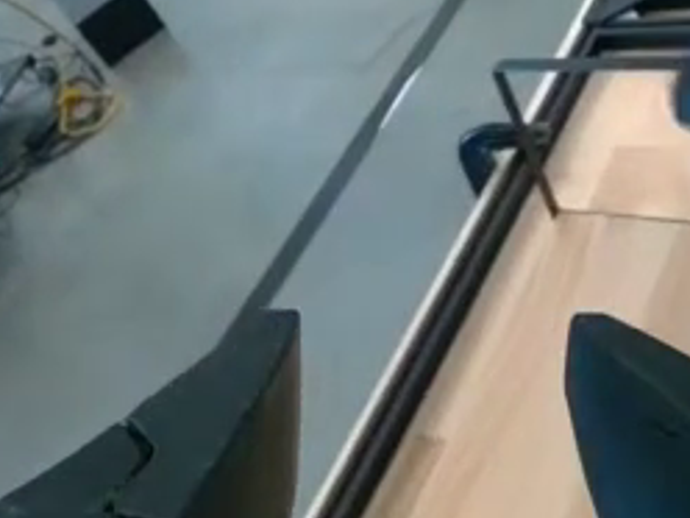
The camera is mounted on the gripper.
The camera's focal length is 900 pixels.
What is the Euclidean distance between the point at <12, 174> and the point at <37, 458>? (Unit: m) 1.30
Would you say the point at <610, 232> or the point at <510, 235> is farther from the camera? point at <510, 235>
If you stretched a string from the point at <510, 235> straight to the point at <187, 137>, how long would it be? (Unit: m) 2.18
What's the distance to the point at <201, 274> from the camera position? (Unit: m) 2.29
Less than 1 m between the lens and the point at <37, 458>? no
